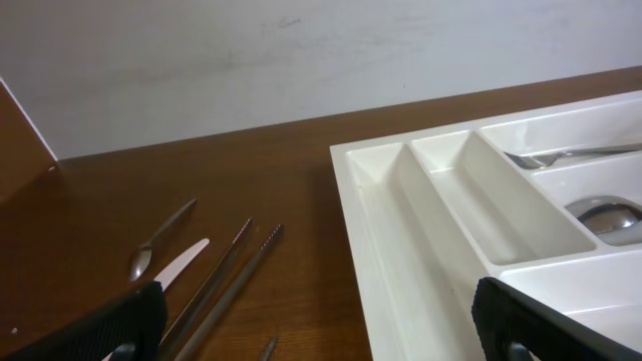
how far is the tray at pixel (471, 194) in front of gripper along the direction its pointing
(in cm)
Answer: 26.0 cm
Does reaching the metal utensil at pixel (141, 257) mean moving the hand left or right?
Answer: left
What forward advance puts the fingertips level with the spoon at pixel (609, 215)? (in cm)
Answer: 18.8 cm
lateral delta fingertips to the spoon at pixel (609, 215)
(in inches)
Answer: right: 10.6 in
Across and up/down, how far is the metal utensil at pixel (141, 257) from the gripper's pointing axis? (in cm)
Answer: left: 20.0 cm, down: 16.1 cm
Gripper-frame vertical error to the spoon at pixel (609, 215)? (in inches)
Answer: down: 3.5 in
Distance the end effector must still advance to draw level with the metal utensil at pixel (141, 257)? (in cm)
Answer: 21.4 cm
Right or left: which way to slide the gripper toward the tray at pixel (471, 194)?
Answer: right
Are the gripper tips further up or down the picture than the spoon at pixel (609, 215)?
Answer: down
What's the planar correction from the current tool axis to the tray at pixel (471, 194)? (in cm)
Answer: right: 17.2 cm, down: 10.6 cm
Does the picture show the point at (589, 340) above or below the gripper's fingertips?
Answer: below
